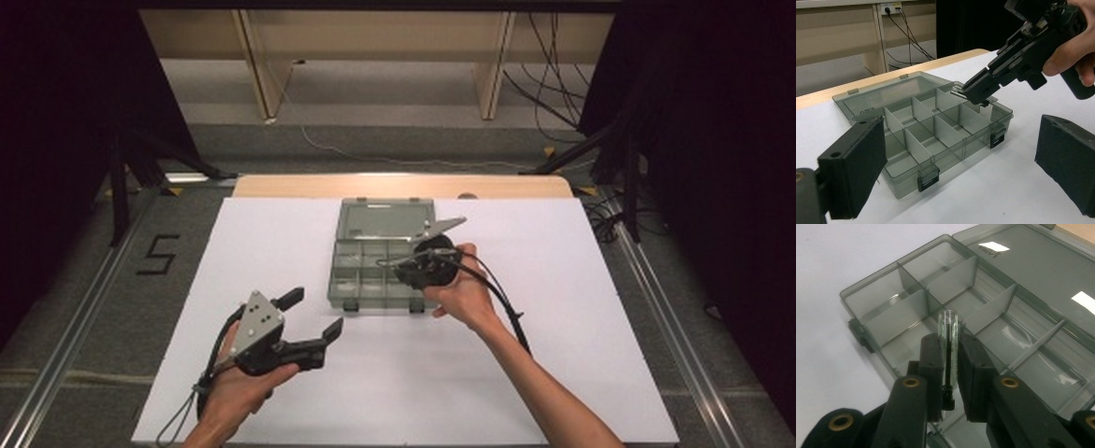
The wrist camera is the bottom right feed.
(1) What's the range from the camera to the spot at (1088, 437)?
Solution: ~5.3 centimeters
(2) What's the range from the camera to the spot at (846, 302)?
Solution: ~18.2 centimeters
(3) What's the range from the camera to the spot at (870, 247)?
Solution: ~27.2 centimeters
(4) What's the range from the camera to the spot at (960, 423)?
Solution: ~16.4 centimeters
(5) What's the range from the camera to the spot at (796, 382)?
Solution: ~17.9 centimeters
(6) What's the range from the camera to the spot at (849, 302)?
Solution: ~18.4 centimeters
